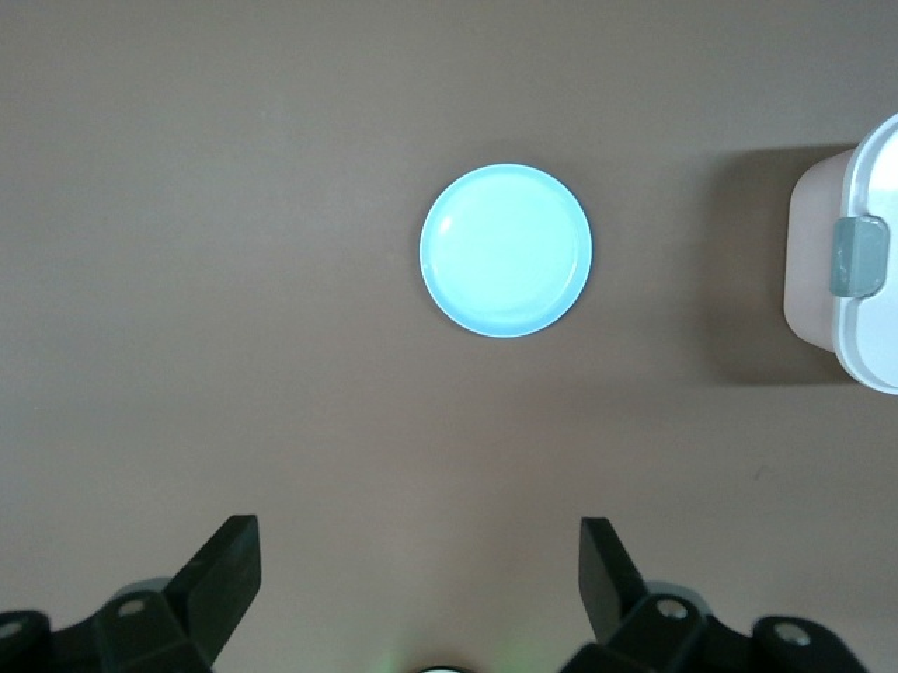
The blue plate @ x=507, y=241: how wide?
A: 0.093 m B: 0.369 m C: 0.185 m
C
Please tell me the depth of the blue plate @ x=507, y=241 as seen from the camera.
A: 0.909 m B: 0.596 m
B
